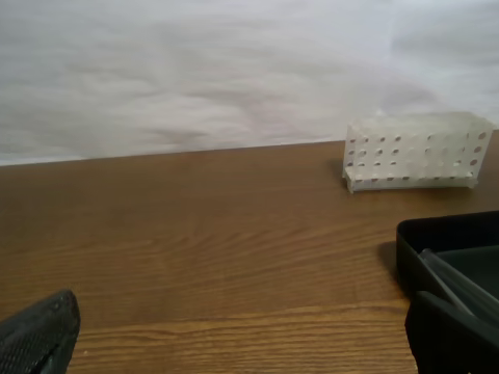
camera to the white rack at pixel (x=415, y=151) distance pls
I need it in centimetres. Reply in plain English.
I'd say 45 centimetres.
By how much, and which way, is the white rack off to the side of the gripper, in centimetres? Reply in plain English.
Just about 23 centimetres right.
Is the black tray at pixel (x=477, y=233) to your left, gripper-wise? Answer yes or no.
No.
Moving forward 50 centimetres along where it's aimed, does the hand stay short of the black tray? Answer yes or no.
No.
